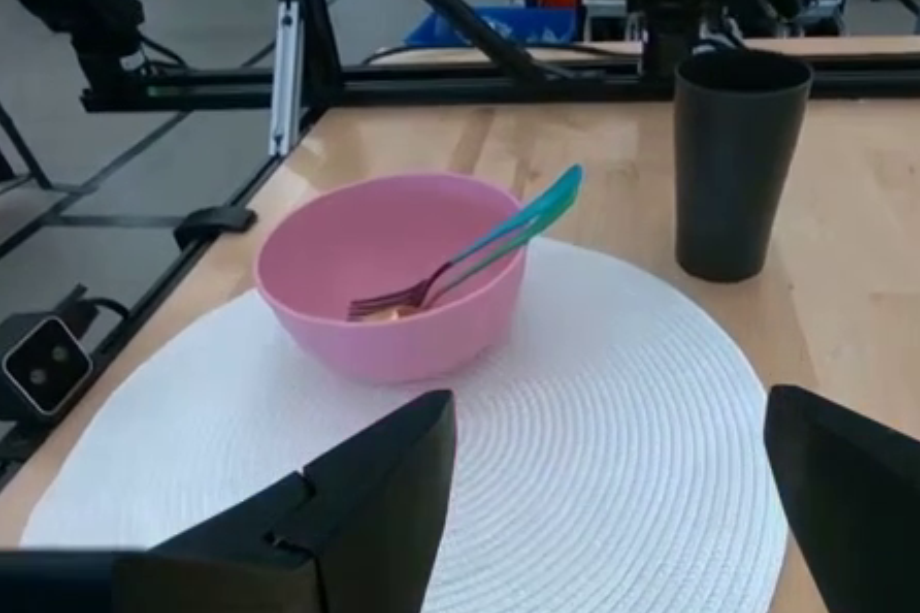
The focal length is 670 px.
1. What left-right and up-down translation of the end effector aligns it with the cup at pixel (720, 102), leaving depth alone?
Approximately 8.6 centimetres right and 2.8 centimetres up.
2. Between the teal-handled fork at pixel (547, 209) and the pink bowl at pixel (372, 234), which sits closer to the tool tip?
My pick is the teal-handled fork.
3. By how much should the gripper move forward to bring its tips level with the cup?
27.9 centimetres.
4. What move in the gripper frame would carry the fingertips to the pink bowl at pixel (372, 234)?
Move the gripper 11.6 centimetres left, 5.3 centimetres down and 30.5 centimetres forward.
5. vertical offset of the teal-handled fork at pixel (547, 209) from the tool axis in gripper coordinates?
The gripper should go 2.4 centimetres down.
